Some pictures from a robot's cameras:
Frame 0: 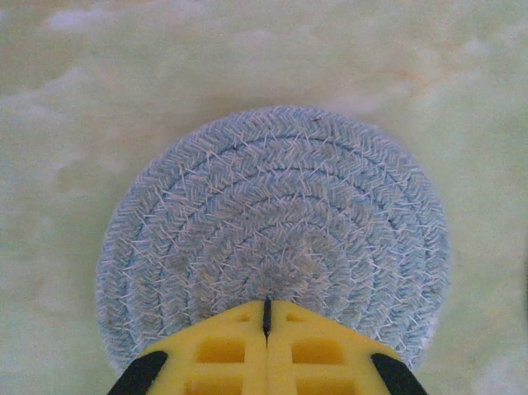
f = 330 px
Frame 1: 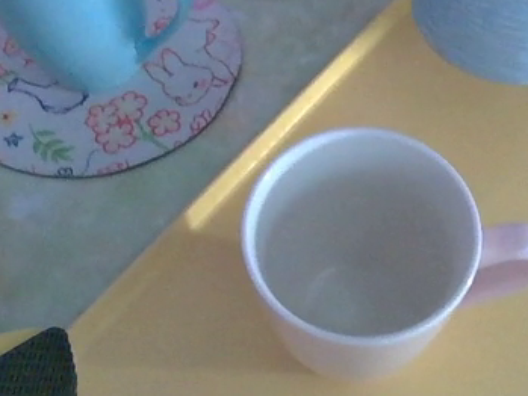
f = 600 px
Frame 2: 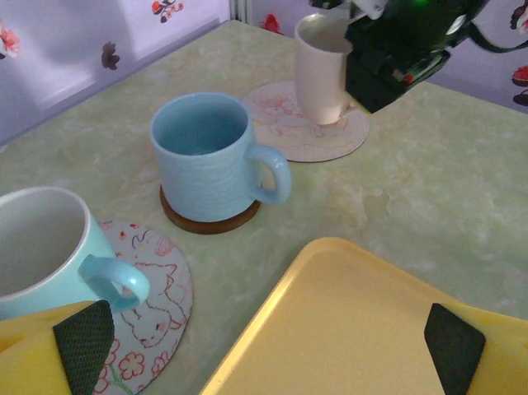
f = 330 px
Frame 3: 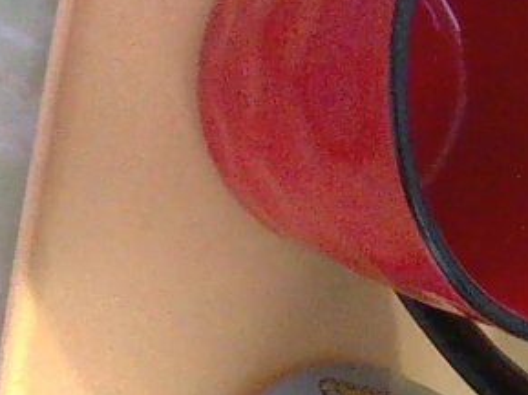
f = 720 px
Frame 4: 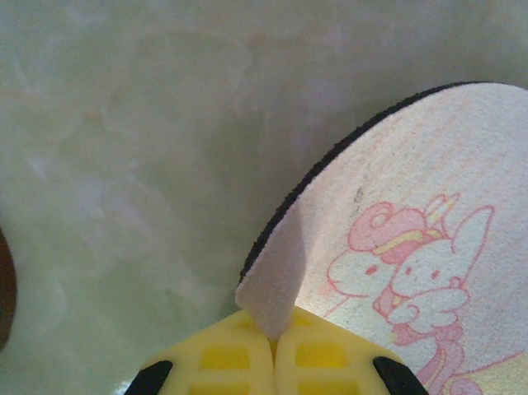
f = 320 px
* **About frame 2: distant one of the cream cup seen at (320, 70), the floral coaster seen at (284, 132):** the floral coaster
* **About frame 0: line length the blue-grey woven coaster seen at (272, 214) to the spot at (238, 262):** 1.7 centimeters
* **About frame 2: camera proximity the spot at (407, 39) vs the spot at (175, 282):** the spot at (407, 39)
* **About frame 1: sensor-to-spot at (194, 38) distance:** 39.0 centimeters
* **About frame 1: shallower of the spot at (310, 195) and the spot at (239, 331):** the spot at (310, 195)
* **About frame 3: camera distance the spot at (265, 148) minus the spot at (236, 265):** -4.2 centimeters
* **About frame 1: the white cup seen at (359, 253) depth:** 28.8 centimeters
